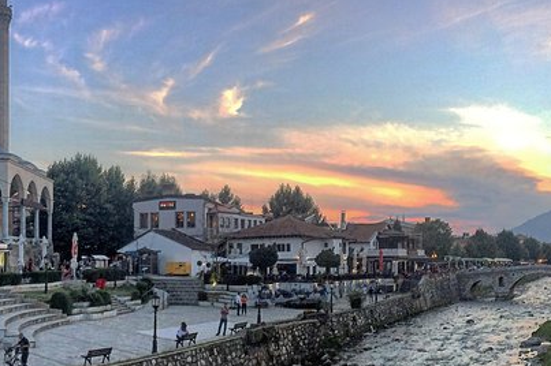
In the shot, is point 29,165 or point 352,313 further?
point 29,165

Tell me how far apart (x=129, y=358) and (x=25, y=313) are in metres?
10.6

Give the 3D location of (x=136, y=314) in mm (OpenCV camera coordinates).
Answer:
(-8306, 7861, 37402)

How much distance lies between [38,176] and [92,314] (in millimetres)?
33802

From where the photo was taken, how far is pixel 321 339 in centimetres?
3766

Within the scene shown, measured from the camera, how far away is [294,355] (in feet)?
110

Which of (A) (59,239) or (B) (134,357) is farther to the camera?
(A) (59,239)

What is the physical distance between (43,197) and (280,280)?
2797 cm

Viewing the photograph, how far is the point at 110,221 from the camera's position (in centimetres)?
7752

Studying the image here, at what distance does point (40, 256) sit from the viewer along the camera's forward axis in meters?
59.9

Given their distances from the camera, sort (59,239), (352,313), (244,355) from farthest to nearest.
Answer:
(59,239), (352,313), (244,355)

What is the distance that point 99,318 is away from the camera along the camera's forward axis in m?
33.9

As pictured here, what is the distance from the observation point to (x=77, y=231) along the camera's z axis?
244ft

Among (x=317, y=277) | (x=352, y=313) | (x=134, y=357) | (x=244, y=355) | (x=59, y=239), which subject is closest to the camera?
(x=134, y=357)

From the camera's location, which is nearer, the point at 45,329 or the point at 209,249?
the point at 45,329

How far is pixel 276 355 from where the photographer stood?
31.4 metres

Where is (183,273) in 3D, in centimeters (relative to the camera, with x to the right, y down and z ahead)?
(-874, 869, 6024)

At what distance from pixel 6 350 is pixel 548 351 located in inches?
1090

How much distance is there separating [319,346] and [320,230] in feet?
121

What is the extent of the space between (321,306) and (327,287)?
8045 mm

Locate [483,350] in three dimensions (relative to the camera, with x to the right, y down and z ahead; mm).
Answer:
(12488, 10088, 38124)

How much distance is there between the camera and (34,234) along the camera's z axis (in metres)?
65.4

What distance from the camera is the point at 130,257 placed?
6337 cm
